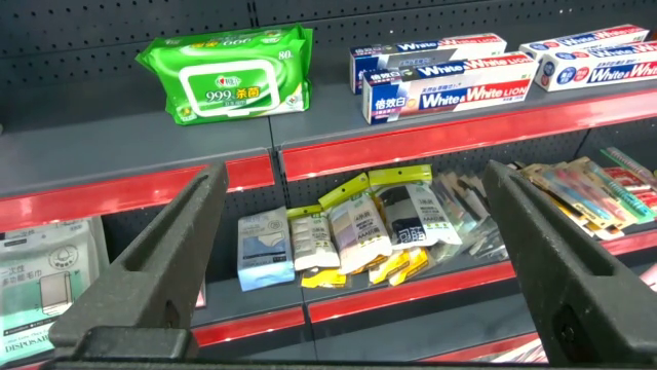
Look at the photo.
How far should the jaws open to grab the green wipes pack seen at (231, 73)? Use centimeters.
10.9 centimeters
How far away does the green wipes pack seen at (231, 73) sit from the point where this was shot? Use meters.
0.416 meters
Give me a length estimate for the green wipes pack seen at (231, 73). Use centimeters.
18.3 centimeters
